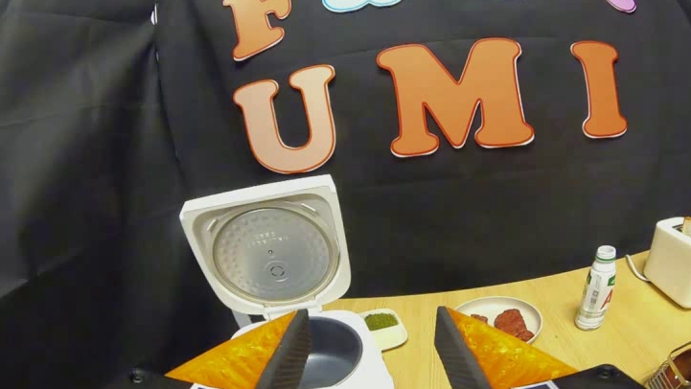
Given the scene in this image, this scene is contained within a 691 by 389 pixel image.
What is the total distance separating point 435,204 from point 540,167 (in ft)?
0.92

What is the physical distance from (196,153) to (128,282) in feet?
1.75

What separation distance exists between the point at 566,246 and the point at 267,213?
2.366ft

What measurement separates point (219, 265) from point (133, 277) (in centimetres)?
49.2

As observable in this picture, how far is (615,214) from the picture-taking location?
0.55m

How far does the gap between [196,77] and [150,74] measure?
19.2cm

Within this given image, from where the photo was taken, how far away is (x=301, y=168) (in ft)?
2.77

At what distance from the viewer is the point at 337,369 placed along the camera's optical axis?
18.41 inches

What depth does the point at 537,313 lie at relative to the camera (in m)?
0.49

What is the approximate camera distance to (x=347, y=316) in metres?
0.48

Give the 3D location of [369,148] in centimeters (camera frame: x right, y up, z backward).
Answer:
(5.9, 13.1, -75.1)

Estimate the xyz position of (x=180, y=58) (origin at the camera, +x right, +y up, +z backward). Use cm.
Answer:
(-59.5, 54.0, -87.4)

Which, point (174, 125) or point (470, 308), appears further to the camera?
point (174, 125)

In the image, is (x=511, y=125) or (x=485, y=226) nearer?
(x=511, y=125)

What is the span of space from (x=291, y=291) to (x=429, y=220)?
40.6cm

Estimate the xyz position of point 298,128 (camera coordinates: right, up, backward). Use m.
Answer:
(-0.131, 0.204, -0.818)

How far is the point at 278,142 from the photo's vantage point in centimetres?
85.1

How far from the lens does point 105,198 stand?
0.65 m

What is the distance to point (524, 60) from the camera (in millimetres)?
551

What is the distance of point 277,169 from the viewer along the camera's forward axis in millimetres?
875

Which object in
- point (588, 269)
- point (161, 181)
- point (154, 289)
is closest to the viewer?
point (588, 269)

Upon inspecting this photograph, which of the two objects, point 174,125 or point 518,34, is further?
point 174,125

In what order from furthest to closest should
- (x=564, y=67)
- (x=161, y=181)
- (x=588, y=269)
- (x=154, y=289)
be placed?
1. (x=161, y=181)
2. (x=154, y=289)
3. (x=588, y=269)
4. (x=564, y=67)
